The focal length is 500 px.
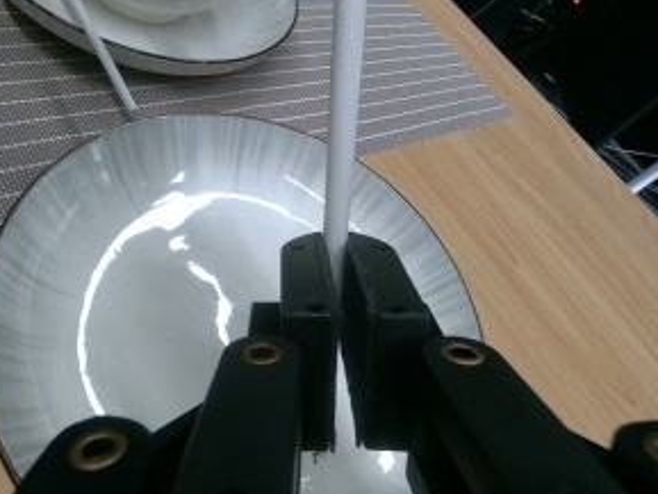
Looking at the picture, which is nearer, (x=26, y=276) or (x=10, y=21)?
(x=26, y=276)

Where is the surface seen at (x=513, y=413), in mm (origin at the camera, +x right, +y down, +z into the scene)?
(21, 19, 58)

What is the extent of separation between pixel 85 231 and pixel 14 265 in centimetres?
3.2

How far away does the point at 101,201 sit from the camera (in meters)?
0.179

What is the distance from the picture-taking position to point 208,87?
0.278 metres

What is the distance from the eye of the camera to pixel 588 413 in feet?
0.882

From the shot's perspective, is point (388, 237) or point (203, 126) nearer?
point (203, 126)

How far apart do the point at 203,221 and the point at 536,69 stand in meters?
1.994

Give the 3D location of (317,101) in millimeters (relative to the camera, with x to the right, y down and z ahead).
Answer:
(-8, -92, 315)

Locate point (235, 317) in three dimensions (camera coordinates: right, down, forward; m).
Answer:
(-0.038, 0.029, 0.197)

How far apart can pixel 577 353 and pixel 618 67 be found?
1.573 metres

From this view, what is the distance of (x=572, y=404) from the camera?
0.267m

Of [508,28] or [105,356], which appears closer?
[105,356]

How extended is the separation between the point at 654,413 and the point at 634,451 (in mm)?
288

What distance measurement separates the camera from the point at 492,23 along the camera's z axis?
1398 mm

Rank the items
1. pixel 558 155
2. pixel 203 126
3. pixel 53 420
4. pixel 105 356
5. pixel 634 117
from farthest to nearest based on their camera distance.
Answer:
pixel 634 117 → pixel 558 155 → pixel 203 126 → pixel 105 356 → pixel 53 420

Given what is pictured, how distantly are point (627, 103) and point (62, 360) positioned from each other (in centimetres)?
168.5

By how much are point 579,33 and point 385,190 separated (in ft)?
6.148

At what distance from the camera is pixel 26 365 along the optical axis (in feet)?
0.458

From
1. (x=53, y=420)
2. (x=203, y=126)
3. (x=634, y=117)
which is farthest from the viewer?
(x=634, y=117)

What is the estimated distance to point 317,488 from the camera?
0.171 meters

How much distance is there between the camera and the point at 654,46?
4.769ft

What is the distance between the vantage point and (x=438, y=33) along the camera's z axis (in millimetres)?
443
